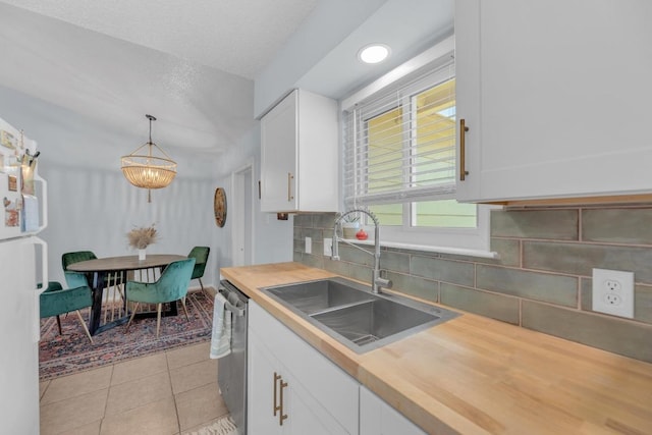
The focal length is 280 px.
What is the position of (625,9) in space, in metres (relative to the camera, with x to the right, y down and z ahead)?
(0.53, -0.37, 0.49)

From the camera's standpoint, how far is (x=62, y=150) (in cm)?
401

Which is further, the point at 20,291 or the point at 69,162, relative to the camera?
the point at 69,162

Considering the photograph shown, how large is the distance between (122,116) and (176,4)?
9.72 ft

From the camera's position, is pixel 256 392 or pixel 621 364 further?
pixel 256 392

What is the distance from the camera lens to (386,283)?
126cm

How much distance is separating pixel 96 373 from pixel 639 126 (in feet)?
11.1

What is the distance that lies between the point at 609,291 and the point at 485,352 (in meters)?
0.38

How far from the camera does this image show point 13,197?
3.92 ft

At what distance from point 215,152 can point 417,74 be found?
4204 mm

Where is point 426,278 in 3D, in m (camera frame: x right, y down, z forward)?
(0.45, 0.27, 1.23)

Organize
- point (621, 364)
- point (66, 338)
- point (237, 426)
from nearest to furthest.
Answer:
1. point (621, 364)
2. point (237, 426)
3. point (66, 338)

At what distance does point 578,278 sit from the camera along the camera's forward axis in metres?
0.81

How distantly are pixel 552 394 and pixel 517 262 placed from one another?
0.46 metres

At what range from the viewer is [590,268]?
2.58 ft

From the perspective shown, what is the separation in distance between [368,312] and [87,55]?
9.69 ft

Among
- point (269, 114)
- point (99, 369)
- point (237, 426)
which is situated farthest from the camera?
point (99, 369)

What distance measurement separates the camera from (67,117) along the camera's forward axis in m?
4.00

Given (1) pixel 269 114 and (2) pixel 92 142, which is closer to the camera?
(1) pixel 269 114

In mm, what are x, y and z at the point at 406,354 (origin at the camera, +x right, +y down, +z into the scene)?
(219, 370, 750)

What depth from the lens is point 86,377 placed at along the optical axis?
7.34 feet

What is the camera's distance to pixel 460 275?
110 centimetres

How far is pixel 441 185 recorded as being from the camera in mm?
1243
